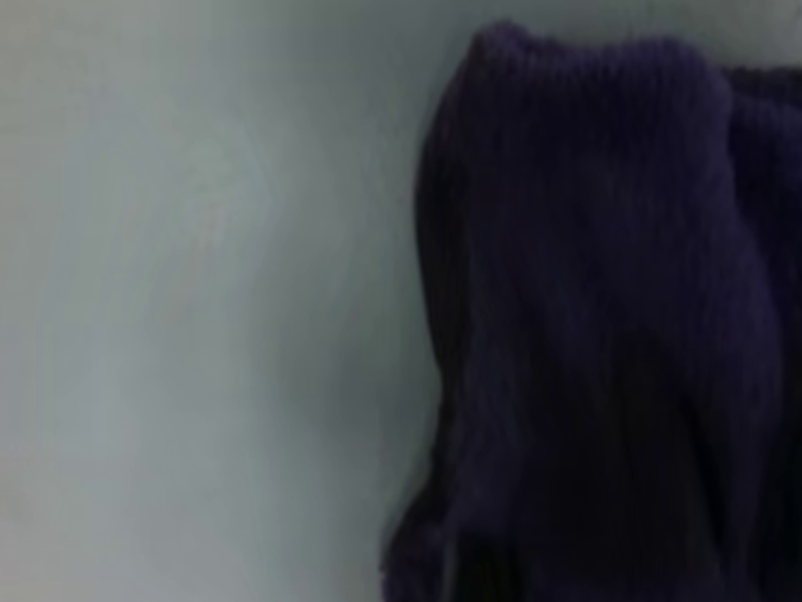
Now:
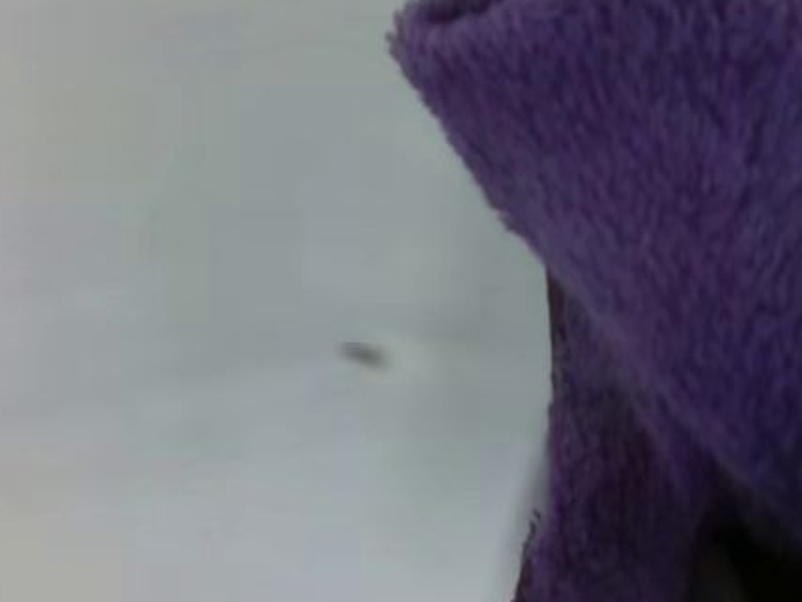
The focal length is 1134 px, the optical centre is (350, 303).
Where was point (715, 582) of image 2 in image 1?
on the gripper
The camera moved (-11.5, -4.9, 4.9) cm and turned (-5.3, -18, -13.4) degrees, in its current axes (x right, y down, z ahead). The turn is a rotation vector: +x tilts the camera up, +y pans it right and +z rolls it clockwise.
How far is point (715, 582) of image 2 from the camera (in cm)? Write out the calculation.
In image 1: it moves with the camera, so can't triangulate
Depth by eye ~ 11.2 cm
